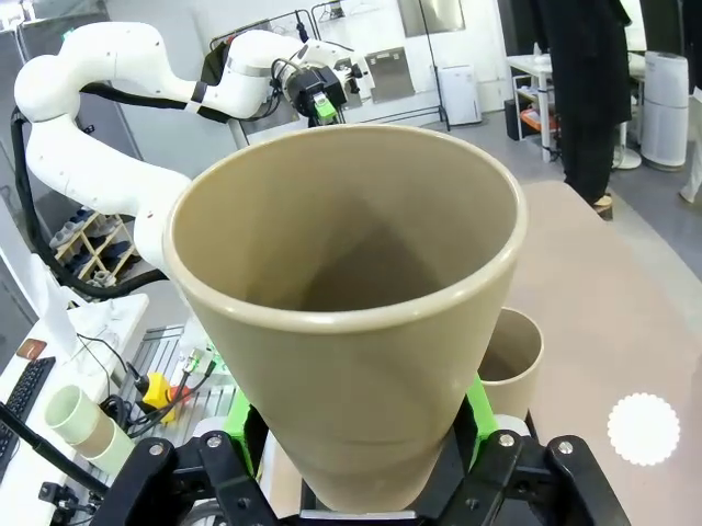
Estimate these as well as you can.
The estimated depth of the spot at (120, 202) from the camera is 0.563 metres.
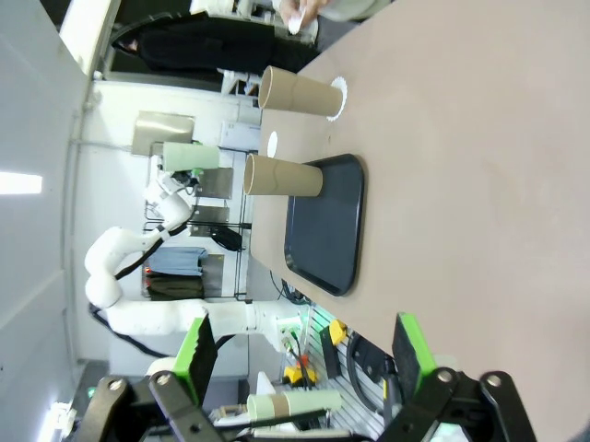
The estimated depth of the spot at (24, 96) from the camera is 1.947 metres.
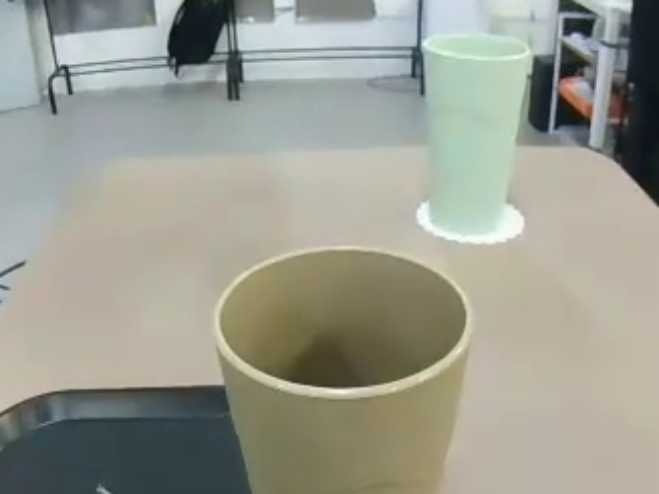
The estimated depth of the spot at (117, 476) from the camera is 0.379 metres.
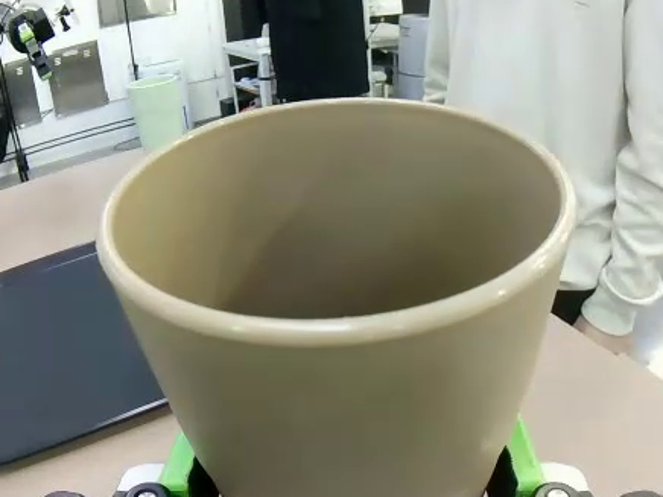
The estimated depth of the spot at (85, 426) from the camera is 0.402 metres.
